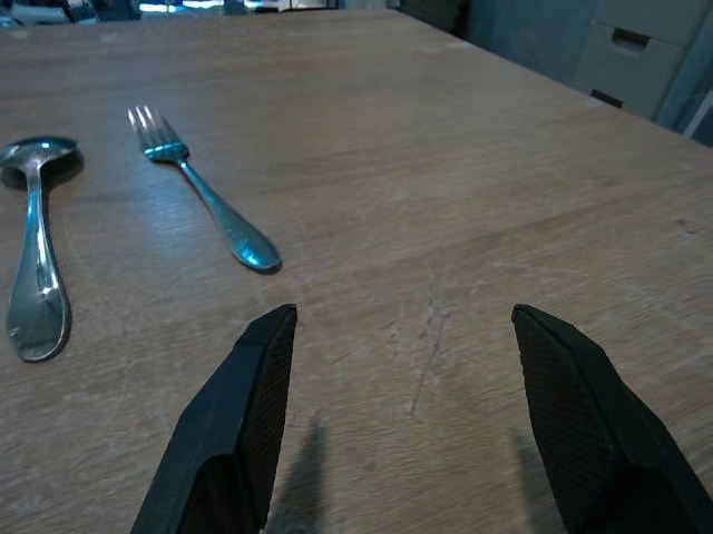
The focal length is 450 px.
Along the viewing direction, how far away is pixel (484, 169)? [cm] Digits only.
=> 27
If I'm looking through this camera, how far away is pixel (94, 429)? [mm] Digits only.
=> 129
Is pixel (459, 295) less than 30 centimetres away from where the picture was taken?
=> Yes
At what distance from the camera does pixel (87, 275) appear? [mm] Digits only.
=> 181
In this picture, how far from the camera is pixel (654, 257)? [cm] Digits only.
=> 20
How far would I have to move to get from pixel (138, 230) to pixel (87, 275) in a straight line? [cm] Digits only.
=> 3
